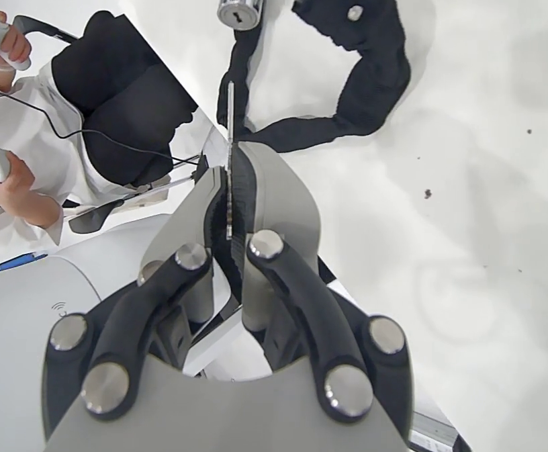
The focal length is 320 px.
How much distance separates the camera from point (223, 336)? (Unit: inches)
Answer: 18.9 inches
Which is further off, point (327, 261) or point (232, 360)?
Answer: point (232, 360)
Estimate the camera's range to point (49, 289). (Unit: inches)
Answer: 12.7 inches
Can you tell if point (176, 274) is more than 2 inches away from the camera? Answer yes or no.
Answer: yes
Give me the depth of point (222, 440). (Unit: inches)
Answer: 2.3 inches
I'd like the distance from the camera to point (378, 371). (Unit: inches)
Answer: 2.8 inches
